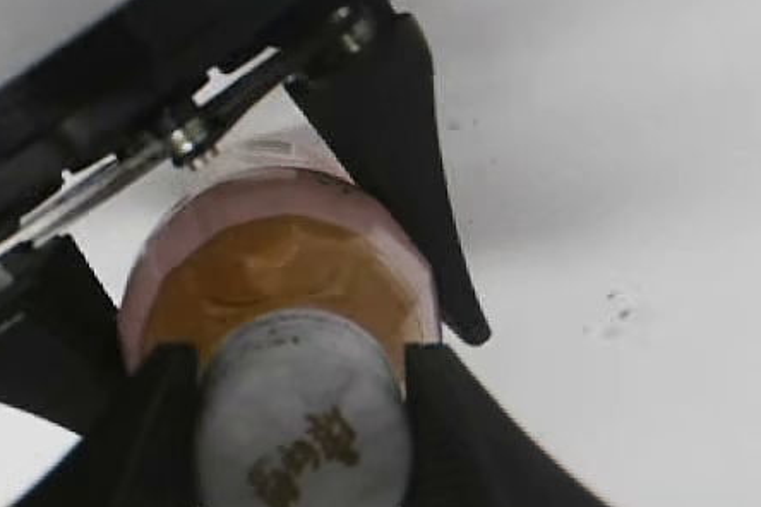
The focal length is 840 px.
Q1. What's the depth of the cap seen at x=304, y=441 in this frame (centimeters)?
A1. 10.4

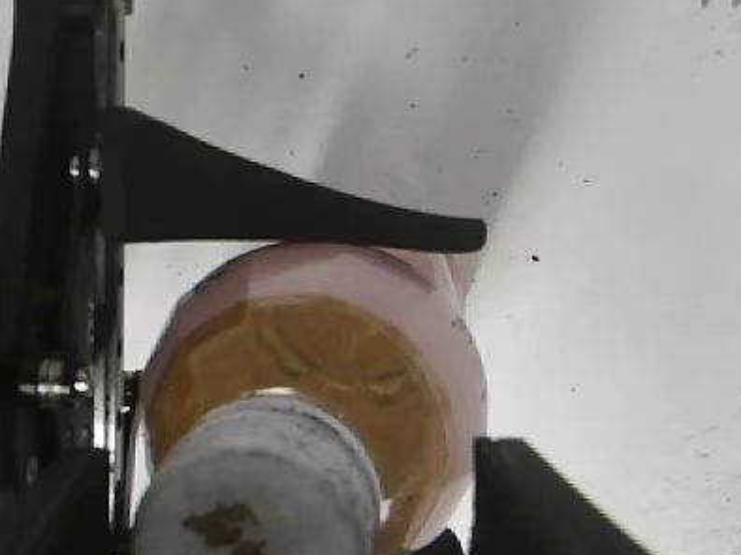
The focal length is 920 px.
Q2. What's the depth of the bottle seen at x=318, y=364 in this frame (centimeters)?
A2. 14.2

